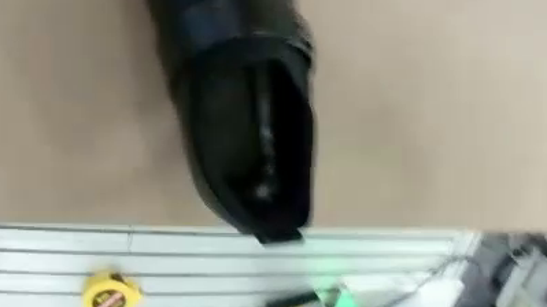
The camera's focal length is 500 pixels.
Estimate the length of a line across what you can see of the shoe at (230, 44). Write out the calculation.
Real size ~ 7.3 cm
Endpoints: (160, 61), (306, 27)
Size in pixels = sqrt((306 - 160)**2 + (61 - 27)**2) = 150 px
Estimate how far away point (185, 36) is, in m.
0.217
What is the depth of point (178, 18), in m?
0.219
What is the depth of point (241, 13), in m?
0.211
